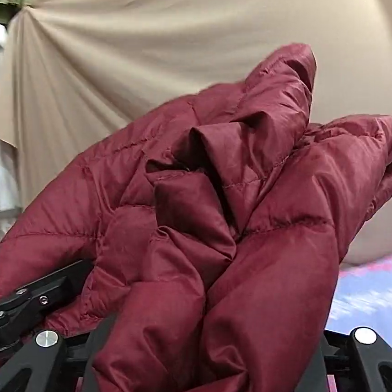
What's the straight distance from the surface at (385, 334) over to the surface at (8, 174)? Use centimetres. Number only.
108.7
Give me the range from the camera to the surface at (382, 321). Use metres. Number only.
0.395
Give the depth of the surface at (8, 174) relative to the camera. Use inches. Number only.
30.4
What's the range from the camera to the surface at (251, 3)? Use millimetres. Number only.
492
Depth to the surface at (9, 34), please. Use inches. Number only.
28.5
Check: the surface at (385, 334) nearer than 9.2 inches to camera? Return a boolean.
false
